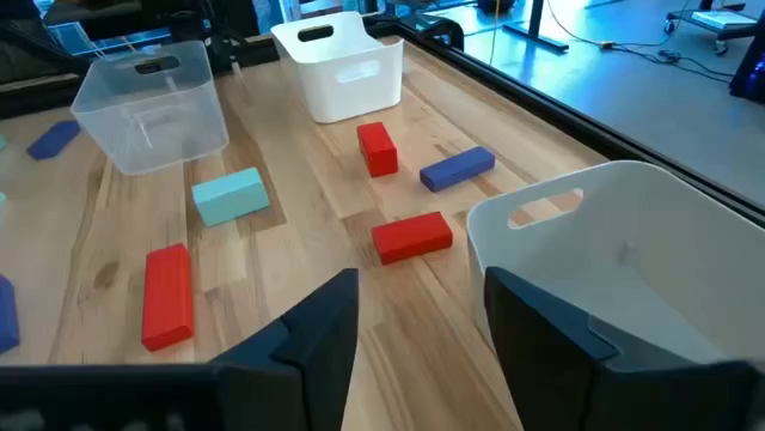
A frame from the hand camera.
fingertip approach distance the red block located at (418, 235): 18.9 cm
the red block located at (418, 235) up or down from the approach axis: down
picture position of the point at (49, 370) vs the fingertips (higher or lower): lower
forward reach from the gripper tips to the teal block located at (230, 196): 23.8 cm
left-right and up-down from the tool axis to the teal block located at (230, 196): left 15.7 cm, then down 5.0 cm
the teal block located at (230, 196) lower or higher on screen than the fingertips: higher
